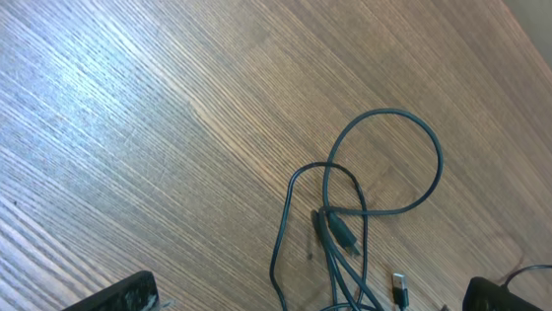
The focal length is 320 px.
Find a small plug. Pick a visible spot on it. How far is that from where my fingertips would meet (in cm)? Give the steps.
Where the fingertips would meet: pixel (311, 291), depth ≈ 9.5 cm
Small plug: pixel (400, 291), depth ≈ 30.3 cm
Ahead = object depth - fingertip depth = 30.3 - 9.5 = 20.8 cm
Right of the fingertips ≈ 8.2 cm
Down from the fingertips ≈ 7.4 cm
Total distance = sqrt(ahead^2 + right^2 + down^2) = sqrt(20.8^2 + 8.2^2 + 7.4^2) = 23.6 cm
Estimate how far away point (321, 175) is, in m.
0.286
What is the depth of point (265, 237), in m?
0.262
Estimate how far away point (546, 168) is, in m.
0.405
